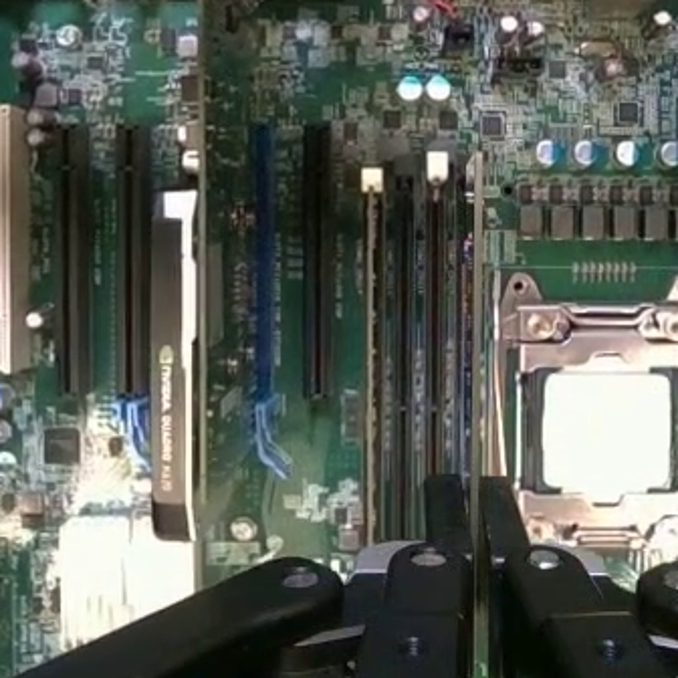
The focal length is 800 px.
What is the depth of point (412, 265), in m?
0.26
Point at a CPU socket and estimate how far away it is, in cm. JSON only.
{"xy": [608, 384], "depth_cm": 26.3}
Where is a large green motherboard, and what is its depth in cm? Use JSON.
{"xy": [416, 176], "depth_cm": 26.0}
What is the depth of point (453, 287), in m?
0.27
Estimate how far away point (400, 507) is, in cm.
26.5
